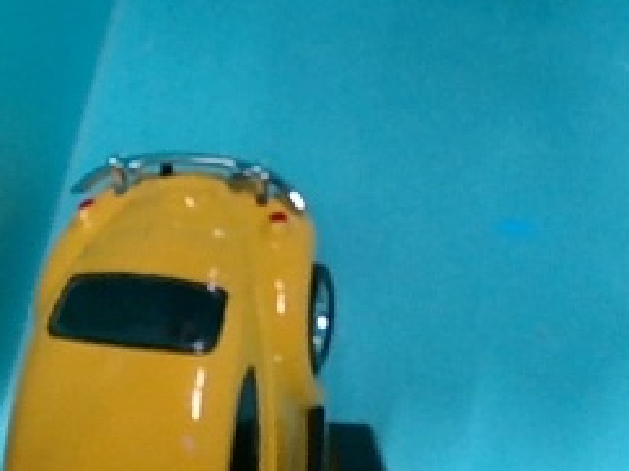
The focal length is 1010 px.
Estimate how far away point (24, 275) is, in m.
0.191
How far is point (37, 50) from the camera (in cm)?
17.3
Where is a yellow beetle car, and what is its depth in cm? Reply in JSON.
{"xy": [166, 441], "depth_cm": 13.7}
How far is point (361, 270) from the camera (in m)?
0.175
